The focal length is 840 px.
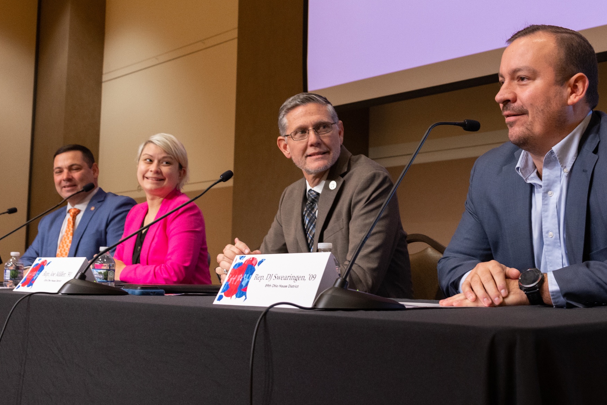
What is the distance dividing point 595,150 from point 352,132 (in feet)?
6.99

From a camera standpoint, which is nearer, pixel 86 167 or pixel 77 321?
pixel 77 321

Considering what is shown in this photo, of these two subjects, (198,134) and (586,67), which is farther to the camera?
(198,134)

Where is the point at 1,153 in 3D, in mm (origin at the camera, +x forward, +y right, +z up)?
(5780, -1967, 331)

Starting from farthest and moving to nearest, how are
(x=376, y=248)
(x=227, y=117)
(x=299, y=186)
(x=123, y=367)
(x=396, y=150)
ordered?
1. (x=227, y=117)
2. (x=396, y=150)
3. (x=299, y=186)
4. (x=376, y=248)
5. (x=123, y=367)

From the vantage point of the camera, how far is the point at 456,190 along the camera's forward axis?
128 inches

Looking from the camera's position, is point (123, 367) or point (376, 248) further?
point (376, 248)

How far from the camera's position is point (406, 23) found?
3009 mm

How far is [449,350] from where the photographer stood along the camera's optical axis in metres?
0.78

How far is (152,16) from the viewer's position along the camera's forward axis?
539cm

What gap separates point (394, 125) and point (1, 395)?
2.30 m

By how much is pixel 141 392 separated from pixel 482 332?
618 mm

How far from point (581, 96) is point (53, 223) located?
2.03m

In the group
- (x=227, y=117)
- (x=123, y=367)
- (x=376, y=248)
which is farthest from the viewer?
(x=227, y=117)

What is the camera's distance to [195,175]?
16.2ft

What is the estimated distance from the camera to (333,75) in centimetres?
333

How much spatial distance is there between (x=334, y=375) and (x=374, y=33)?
93.7 inches

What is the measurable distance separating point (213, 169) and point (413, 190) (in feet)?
5.45

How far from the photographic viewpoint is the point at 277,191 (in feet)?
11.9

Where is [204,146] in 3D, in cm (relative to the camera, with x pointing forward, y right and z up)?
(488, -56, 32)

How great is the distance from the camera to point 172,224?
2.54 meters

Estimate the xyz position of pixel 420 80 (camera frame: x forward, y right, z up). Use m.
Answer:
(2.95, 0.42, 0.43)

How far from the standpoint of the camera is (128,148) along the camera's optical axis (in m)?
5.45
